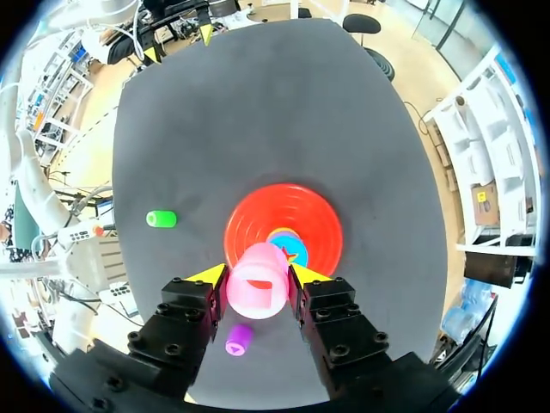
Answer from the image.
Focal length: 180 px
- Can you tell how far the spot at 243,104 is from the camera (cm)?
- The camera is 29.4 cm from the spot at 243,104.
- Say which is nearer to the lens: the spot at 209,86 or the spot at 340,190.
- The spot at 340,190, it seems.
- From the camera's viewpoint, is the spot at 214,123 closer in than the spot at 340,225?
- no
- Need depth of the spot at 284,124 from the camera. (in cm)
- Roughly 28.1 cm.
- depth from camera for the spot at 351,241
(in cm)
- Looks like 24.9 cm.
- Estimate the true distance between the spot at 340,190 and the spot at 340,225. (in cm)
- It comes to 5.3 cm.
- distance the spot at 209,86 and the spot at 243,104
(in cm)
- Estimated: 10.0 cm.
